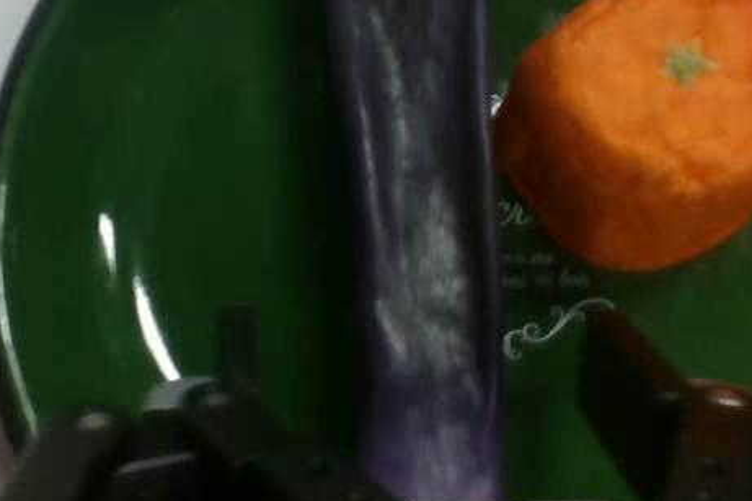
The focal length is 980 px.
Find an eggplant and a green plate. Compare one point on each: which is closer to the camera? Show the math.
Eggplant: pixel (416, 188), depth ≈ 21.5 cm
Green plate: pixel (180, 154), depth ≈ 24.7 cm
Depths: 21.5 < 24.7
Closer to the camera: eggplant
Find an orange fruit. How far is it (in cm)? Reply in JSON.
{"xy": [643, 111], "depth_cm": 20.0}
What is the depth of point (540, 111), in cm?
21.3
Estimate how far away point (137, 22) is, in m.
0.244
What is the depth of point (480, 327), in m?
0.207
